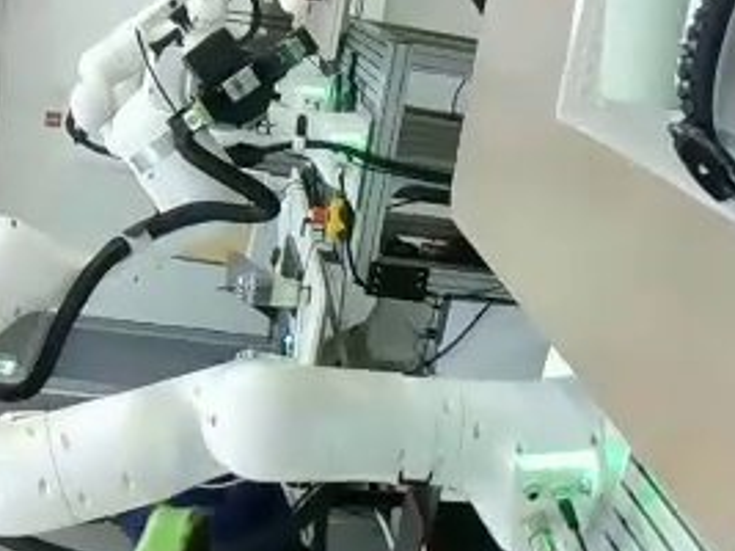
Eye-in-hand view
Operator: How far apart, point to point, are point <579, 489> and point <491, 494>? In cm, please. Just the number.
Robot: 8.9
Operator: what is distance of point <232, 414> to the camera
In cm, please. Just the number.
Robot: 94.3
Operator: Estimate how far from the lens point <579, 489> is. In cm, please. Just the number.
Robot: 96.9
Operator: Point <469, 486> to point <232, 414>, how far? In cm, please. Just the number.
Robot: 25.2
Operator: I want to know how far point <469, 486> is from the camera. In cm, please. Just the number.
Robot: 100.2
Operator: If I'm looking through this camera, how far away is point <491, 494>? In cm, please. Just the number.
Robot: 99.5
